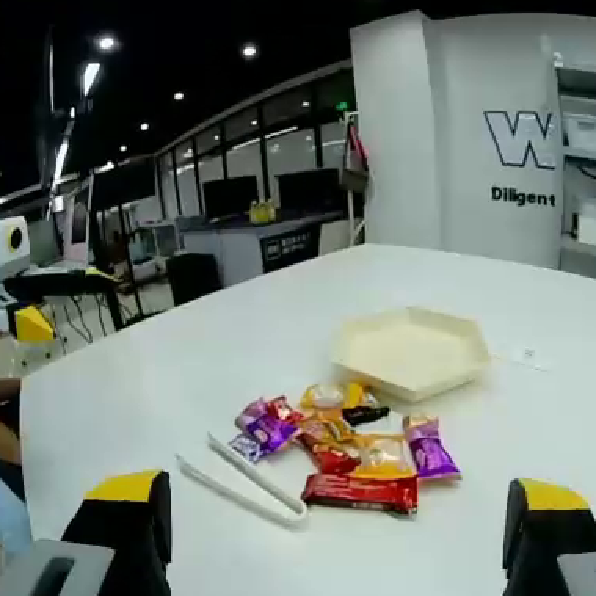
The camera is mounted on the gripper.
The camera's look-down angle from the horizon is 19 degrees.
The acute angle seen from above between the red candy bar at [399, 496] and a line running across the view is 18 degrees.
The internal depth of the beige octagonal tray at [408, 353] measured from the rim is 1 inch.
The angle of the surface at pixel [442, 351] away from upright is 87 degrees.
